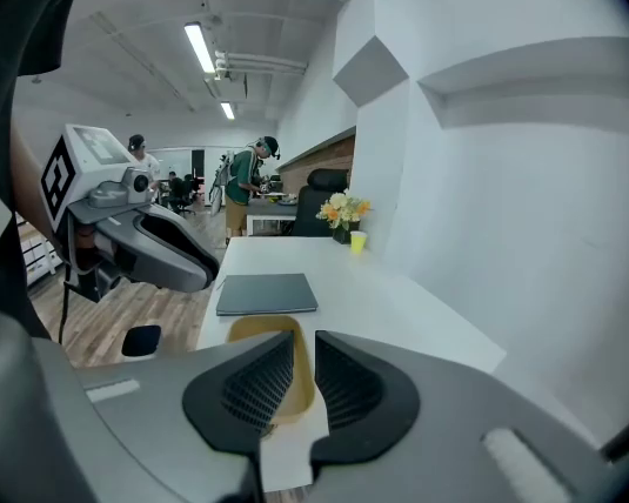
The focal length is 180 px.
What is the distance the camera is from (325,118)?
1.373m

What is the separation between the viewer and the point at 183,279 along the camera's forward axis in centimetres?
12.3

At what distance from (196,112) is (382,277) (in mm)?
6652

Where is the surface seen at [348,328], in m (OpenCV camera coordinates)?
(0.070, 0.156, 0.344)

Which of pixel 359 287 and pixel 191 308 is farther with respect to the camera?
pixel 191 308

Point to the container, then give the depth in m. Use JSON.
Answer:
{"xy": [302, 379], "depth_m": 0.229}

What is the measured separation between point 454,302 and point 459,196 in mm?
388

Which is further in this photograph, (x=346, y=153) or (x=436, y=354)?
(x=346, y=153)

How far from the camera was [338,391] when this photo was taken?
0.271 ft

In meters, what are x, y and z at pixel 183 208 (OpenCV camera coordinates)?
(-3.770, -1.233, 4.299)

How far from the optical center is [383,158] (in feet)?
2.170

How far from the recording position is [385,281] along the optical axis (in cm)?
53.7

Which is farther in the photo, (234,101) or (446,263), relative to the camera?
(234,101)

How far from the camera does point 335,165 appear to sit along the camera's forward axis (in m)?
1.554

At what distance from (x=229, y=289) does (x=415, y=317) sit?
0.447 meters

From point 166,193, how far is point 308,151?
441.9 cm

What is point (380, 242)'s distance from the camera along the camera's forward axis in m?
0.714

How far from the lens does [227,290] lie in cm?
38.6
